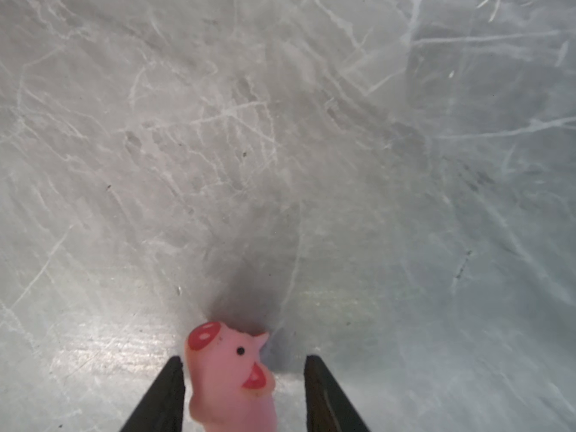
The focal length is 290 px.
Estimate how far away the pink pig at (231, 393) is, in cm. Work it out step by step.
Real span ≈ 2.7 cm
Edges: (192, 397), (273, 390)
Apparent span = sqrt((273 - 192)^2 + (397 - 390)^2) = 81 px
Depth = focal length * real span / apparent span = 290 * 2.7 / 81 = 9.7 cm
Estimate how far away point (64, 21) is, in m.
0.120
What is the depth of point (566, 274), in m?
0.126
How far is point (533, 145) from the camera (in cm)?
12.5
